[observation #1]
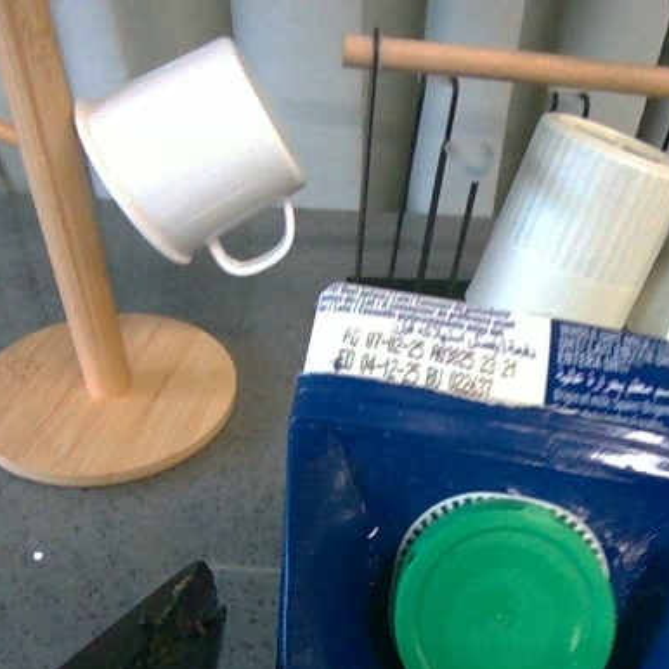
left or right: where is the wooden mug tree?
left
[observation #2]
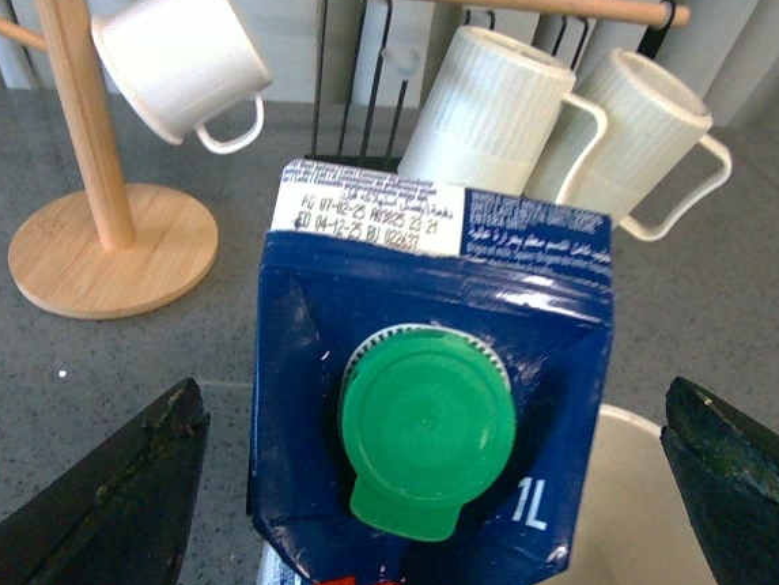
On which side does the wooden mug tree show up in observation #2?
left
